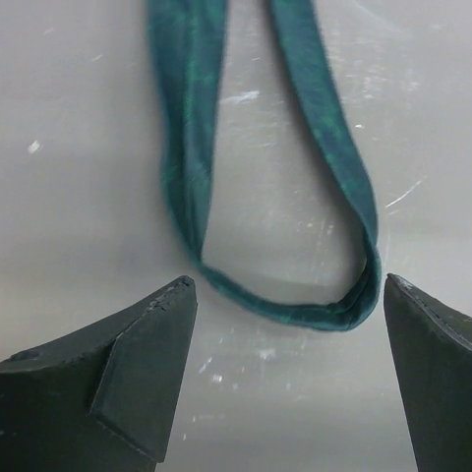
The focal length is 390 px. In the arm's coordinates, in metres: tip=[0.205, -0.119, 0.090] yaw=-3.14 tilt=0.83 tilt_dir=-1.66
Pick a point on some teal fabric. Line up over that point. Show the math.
Teal fabric: at (188, 29)
Going straight down, the gripper lands at: (277, 262)
Error right in the image ≈ -0.049 m
Error up in the image ≈ 0.130 m
Image right, in the arm's axes = (cos(yaw), sin(yaw)) = (cos(-3.14), sin(-3.14)) = (-1.000, -0.002)
Image up, in the arm's axes = (-sin(yaw), cos(yaw)) = (0.002, -1.000)
Move = error right × image right + error up × image up = -0.049 × (-1.000, -0.002) + 0.130 × (0.002, -1.000) = (0.049, -0.130) m
New position = tip + move = (0.205, -0.119) + (0.049, -0.130) = (0.254, -0.249) m
Distance to move = √(0.049² + (-0.130)²) = 0.139 m
Lined up before the move (within 0.02 m)? 0.139 ≥ 0.02, so no
